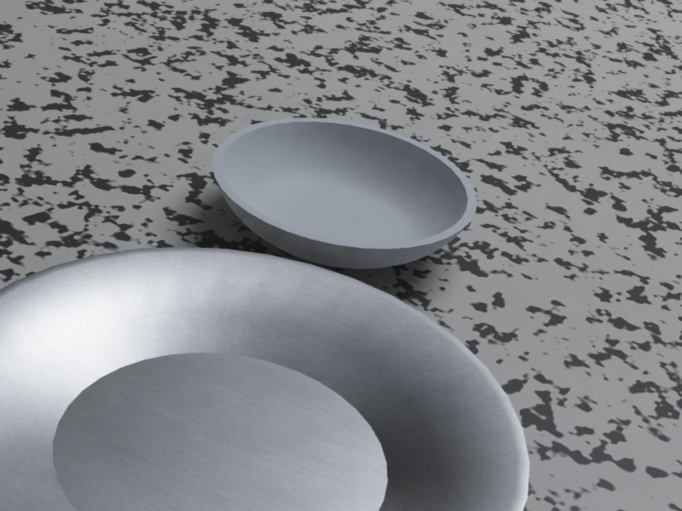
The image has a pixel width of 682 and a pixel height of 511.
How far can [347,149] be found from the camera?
44.8 centimetres

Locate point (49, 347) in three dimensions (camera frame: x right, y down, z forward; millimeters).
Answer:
(-75, 23, 329)

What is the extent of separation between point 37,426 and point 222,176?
11.8 cm

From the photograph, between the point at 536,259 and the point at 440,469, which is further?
the point at 536,259

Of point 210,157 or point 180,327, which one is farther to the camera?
point 210,157

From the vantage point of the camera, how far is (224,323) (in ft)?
1.164

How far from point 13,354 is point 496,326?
0.147 metres

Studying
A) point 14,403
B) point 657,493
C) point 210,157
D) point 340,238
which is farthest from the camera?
point 210,157

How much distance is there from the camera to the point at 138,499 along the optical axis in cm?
29.7

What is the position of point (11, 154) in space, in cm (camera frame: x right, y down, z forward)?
(-11.1, -3.4, 43.4)

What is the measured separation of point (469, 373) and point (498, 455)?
0.104 feet

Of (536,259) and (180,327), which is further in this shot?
(536,259)

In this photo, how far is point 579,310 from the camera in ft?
1.337

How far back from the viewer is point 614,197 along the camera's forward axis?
1.577 feet

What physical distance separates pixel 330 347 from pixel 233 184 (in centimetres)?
8.5

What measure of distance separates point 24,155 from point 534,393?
0.191m

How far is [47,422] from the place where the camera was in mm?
312

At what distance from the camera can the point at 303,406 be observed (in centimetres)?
33.6

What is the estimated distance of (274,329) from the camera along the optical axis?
1.167 ft

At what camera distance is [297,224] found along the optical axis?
1.367 feet

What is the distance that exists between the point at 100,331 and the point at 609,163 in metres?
0.242

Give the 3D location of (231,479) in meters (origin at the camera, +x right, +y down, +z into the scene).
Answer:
(-0.026, 0.054, 0.308)

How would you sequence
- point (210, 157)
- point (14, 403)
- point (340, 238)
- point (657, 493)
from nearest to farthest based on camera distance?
point (14, 403)
point (657, 493)
point (340, 238)
point (210, 157)
